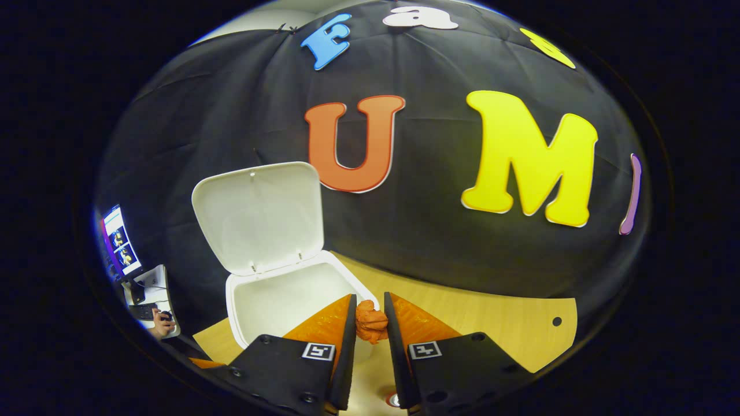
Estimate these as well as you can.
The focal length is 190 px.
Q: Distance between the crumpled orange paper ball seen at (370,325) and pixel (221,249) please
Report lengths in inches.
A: 10.3
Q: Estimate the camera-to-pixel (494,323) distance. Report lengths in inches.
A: 14.3
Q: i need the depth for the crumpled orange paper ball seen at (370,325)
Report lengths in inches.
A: 4.0
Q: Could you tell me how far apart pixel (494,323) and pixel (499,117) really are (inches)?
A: 24.4
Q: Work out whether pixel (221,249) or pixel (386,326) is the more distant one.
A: pixel (221,249)
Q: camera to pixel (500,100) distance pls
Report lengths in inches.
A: 9.8
